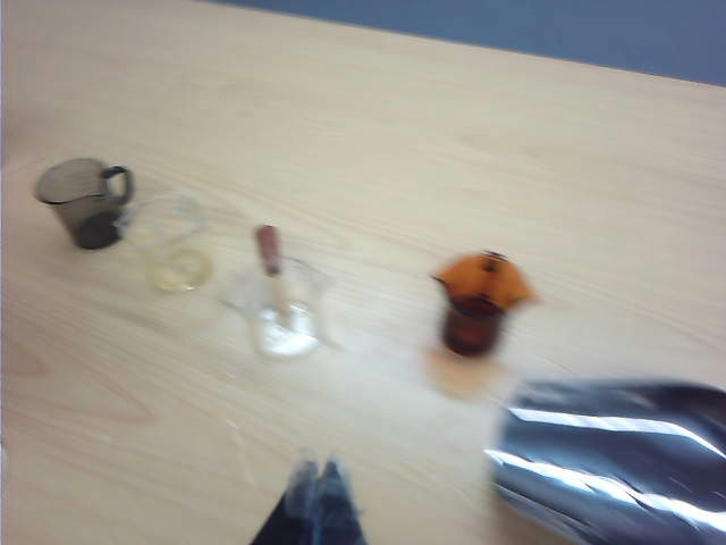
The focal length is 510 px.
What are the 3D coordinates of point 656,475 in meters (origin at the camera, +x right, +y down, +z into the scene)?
(0.175, 0.124, 0.315)

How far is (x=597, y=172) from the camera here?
1.685 ft

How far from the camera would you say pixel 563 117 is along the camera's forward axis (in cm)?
57.0

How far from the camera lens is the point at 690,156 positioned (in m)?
0.52

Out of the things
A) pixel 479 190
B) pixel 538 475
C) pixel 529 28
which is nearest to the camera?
pixel 538 475

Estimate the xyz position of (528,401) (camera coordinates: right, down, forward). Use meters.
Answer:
(0.107, 0.088, 0.350)

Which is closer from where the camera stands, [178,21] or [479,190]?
[479,190]

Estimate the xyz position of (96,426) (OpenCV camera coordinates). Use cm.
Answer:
(-19.3, 11.0, 36.6)

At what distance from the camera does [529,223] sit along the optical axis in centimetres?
47.6

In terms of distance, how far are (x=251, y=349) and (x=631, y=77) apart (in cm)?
53.9

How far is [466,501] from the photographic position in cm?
33.1

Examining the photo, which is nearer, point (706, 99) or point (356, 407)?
point (356, 407)

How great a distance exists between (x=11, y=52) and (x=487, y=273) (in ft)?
2.34

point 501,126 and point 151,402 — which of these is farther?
point 501,126

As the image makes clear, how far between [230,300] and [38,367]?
150mm

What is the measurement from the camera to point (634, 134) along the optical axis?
0.55 meters

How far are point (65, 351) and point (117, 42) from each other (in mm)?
484

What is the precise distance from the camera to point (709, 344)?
39.3 centimetres

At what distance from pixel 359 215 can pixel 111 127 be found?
1.030ft

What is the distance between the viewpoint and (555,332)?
404 mm

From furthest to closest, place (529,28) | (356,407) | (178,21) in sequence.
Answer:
(178,21) > (529,28) > (356,407)

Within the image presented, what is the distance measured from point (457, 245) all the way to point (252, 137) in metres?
0.26

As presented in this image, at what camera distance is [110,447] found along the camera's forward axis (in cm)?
35.7
